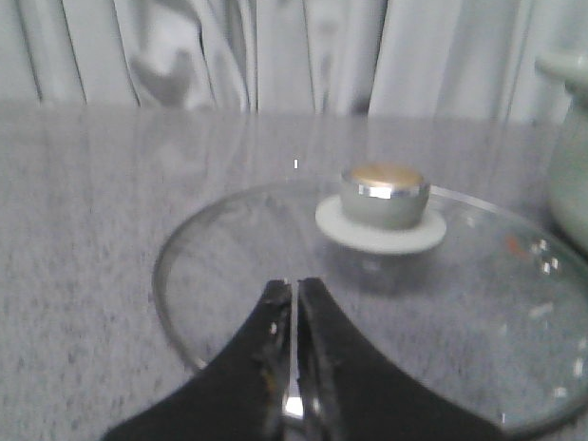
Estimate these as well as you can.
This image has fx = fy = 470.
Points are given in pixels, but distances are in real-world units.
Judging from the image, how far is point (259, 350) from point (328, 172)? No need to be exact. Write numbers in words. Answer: three hundred fifty-two millimetres
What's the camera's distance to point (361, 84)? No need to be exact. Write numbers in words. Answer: six hundred twelve millimetres
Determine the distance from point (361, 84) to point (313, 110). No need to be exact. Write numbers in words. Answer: seventy-two millimetres
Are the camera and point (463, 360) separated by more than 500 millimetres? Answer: no
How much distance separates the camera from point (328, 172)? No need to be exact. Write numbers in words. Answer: four hundred twenty-five millimetres
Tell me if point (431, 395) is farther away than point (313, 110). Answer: no
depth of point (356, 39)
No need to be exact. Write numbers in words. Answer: five hundred eighty millimetres
